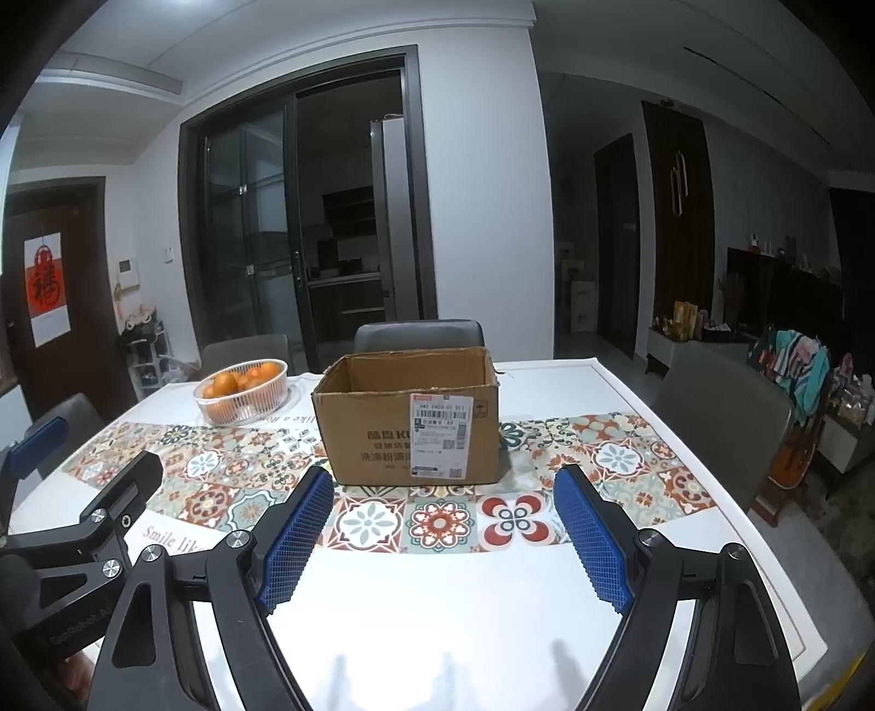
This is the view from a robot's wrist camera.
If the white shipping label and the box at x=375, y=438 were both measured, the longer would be the box.
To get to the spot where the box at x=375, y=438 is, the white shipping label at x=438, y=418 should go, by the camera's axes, 0.081m to the left, 0.028m down and 0.015m forward.
